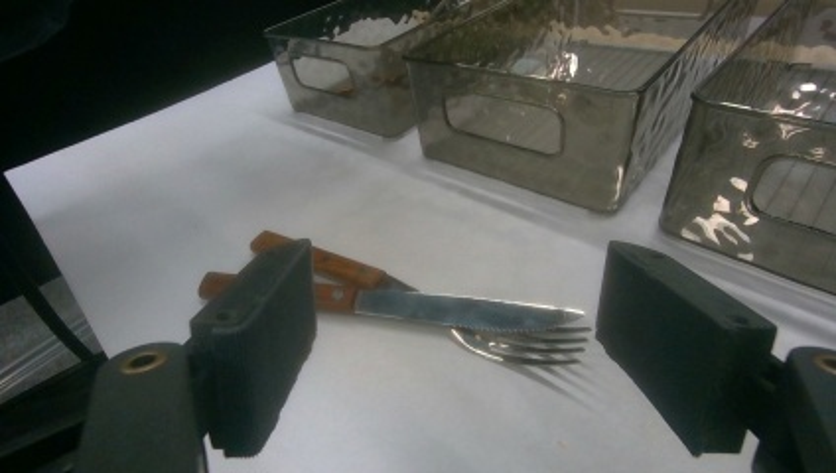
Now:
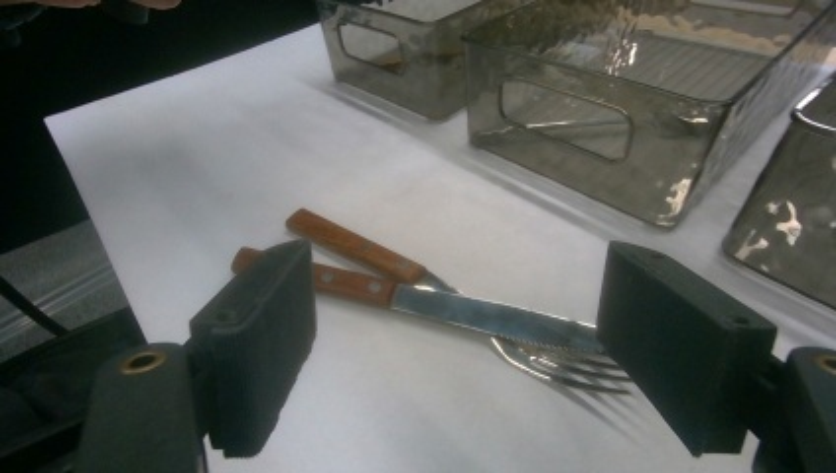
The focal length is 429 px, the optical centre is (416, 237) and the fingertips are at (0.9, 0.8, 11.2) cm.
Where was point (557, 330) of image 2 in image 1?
[511, 314]
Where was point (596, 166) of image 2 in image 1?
[540, 164]
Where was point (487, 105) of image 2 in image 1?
[435, 118]
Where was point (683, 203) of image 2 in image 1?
[620, 189]
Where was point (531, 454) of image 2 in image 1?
[494, 431]
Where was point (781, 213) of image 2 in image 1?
[702, 187]
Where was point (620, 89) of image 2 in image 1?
[548, 89]
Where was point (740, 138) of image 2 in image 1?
[664, 126]
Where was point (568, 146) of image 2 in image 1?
[512, 148]
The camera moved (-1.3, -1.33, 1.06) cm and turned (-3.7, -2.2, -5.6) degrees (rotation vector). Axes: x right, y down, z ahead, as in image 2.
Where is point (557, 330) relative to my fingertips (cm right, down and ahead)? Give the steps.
In image 1: (511, 314)
Lens distortion: small
Corrected for the turn = (511, 314) rotated by (3.7, 2.2, 5.6) degrees = (521, 296)
Parallax in x = 521 - 557 = -36 px
Pixels from centre = 521 - 416 = 105 px
Depth = (focal length * move right - pixels from centre * move ahead) / parallax = (429 * (-1.3) - 105 * 1.06) / (-36) = (-557.7 - 111.3) / (-36) = -669 / (-36) = 18.6 cm
Right of the camera = (x - centre x) * depth / focal length = (557 - 416) * 18.6 / 429 = 6.1 cm
Down from the camera = (y - centre y) * depth / focal length = (330 - 237) * 18.6 / 429 = 4.0 cm
Offset = (right, down, depth) - fingertips = (6.1, 4.0, 18.6) - (0.9, 0.8, 11.2) = (5.2, 3.2, 7.4) cm
Between the fingers? no
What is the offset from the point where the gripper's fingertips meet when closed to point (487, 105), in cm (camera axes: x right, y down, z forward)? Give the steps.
In image 1: (435, 118)
Lens distortion: small
Corrected for the turn = (435, 118) rotated by (3.7, 2.2, 5.6) degrees = (465, 91)
Parallax in x = 465 - 487 = -22 px
Pixels from centre = 465 - 416 = 49 px
Depth = (focal length * move right - pixels from centre * move ahead) / parallax = (429 * (-1.3) - 49 * 1.06) / (-22) = (-557.7 - 51.94) / (-22) = -609.64 / (-22) = 27.7 cm
Right of the camera = (x - centre x) * depth / focal length = (487 - 416) * 27.7 / 429 = 4.6 cm
Down from the camera = (y - centre y) * depth / focal length = (105 - 237) * 27.7 / 429 = -8.5 cm
Offset = (right, down, depth) - fingertips = (4.6, -8.5, 27.7) - (0.9, 0.8, 11.2) = (3.7, -9.3, 16.5) cm
Between the fingers? no
